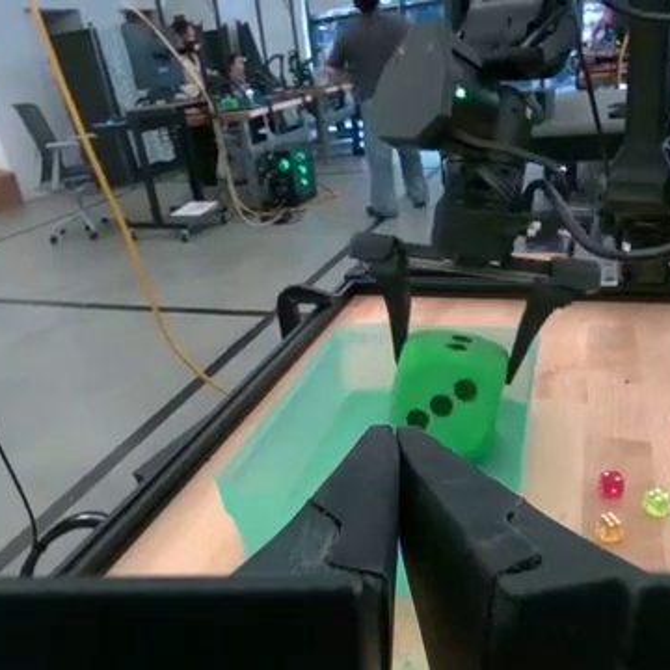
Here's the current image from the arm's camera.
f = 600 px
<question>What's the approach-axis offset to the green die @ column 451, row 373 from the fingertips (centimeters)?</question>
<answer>31.0 cm.</answer>
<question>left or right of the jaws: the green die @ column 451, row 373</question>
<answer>Right.</answer>
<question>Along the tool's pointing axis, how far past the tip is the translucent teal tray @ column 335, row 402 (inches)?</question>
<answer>15.6 in.</answer>
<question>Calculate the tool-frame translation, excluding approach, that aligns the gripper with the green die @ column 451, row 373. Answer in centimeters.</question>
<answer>7.1 cm right, 11.6 cm down.</answer>
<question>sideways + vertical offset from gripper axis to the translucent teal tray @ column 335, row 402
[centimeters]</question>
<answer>1.4 cm left, 18.2 cm down.</answer>
